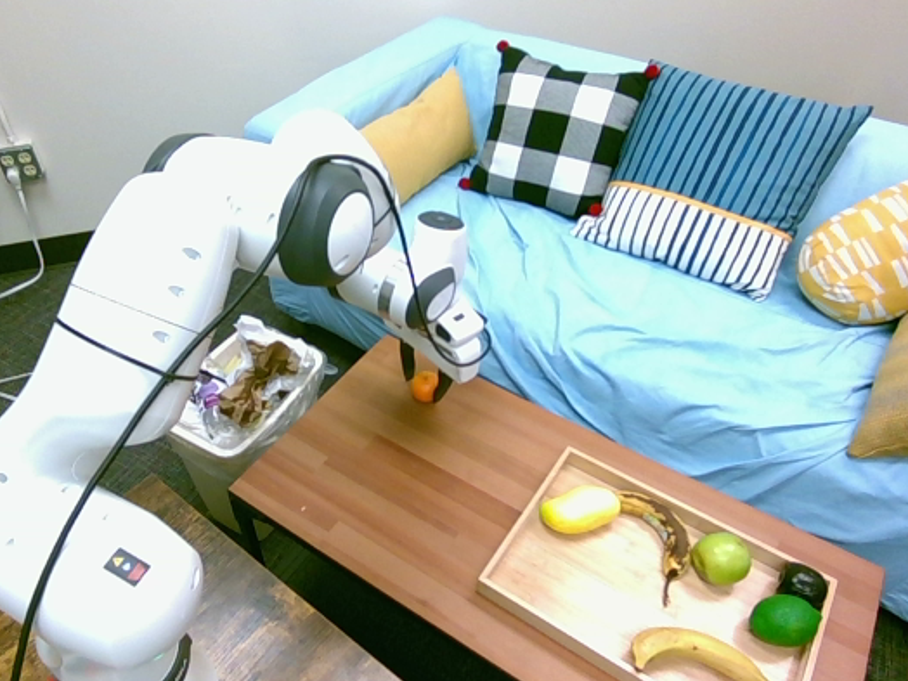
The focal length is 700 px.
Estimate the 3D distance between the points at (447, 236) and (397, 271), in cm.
8.7
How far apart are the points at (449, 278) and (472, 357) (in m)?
0.166
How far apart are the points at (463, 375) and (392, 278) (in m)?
0.227
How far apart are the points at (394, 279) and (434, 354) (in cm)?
21.9
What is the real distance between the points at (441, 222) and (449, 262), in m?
0.057
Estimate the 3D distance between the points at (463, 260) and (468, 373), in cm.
18.7
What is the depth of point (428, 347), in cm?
114.8
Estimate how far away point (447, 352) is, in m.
1.113
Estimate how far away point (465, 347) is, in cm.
107.9
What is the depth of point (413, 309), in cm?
95.5
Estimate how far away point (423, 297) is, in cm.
94.8
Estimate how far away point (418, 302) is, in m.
0.949
